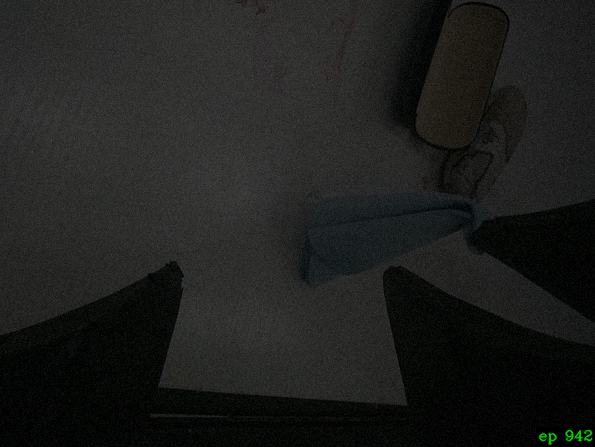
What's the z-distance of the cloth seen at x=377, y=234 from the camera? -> I'd say 237mm.
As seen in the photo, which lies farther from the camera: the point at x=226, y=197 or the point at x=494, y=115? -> Farther: the point at x=494, y=115
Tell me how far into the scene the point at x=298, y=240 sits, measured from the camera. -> Maybe 302mm.
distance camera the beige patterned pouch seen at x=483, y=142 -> About 371mm from the camera.
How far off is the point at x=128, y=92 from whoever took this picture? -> Maybe 226mm.
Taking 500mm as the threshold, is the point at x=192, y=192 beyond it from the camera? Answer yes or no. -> No.
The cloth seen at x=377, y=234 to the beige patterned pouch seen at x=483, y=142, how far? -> Roughly 214mm.
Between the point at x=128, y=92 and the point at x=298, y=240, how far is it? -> Around 161mm, point to point.
